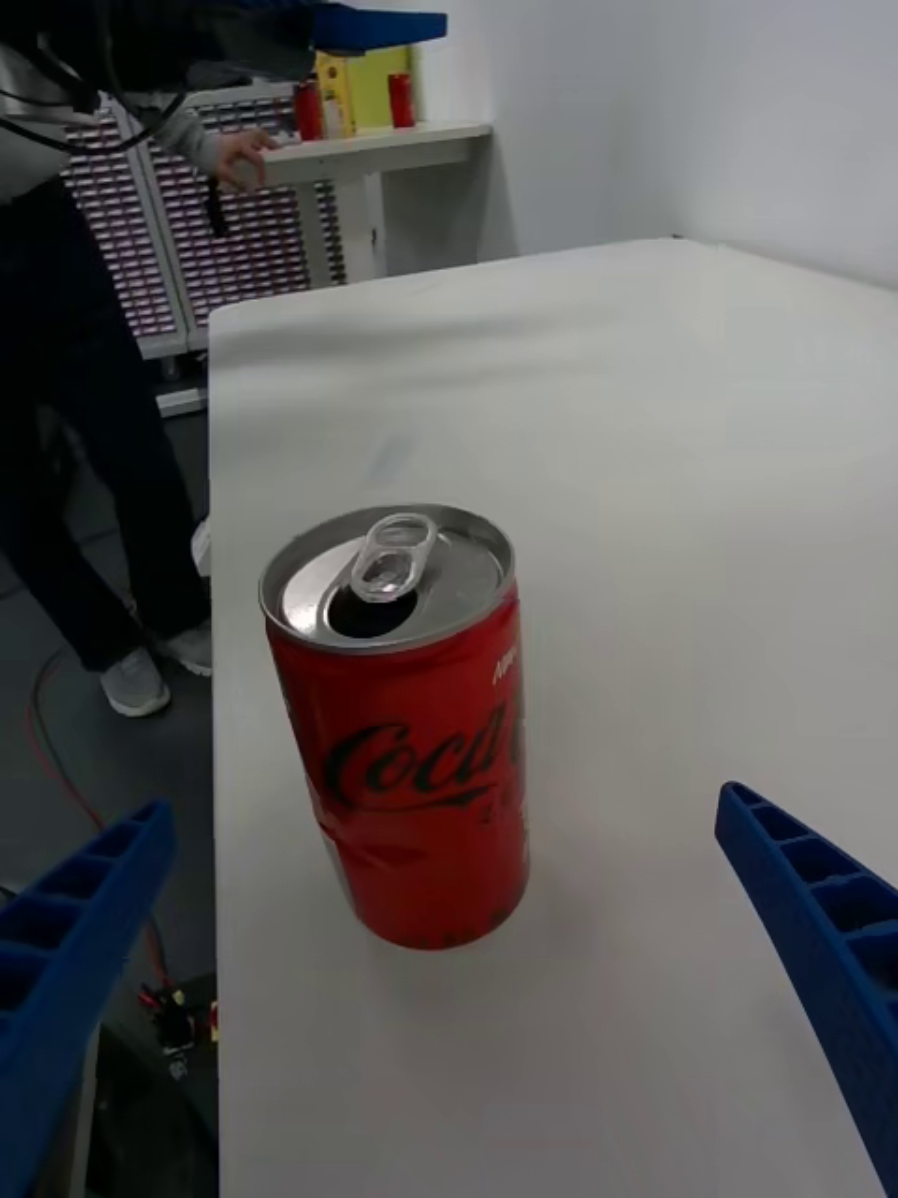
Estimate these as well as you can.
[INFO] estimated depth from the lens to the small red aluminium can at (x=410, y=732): 5.5 inches.
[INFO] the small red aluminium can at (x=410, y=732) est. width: 1.9 inches.
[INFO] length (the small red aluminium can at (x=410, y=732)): 4.3 inches.
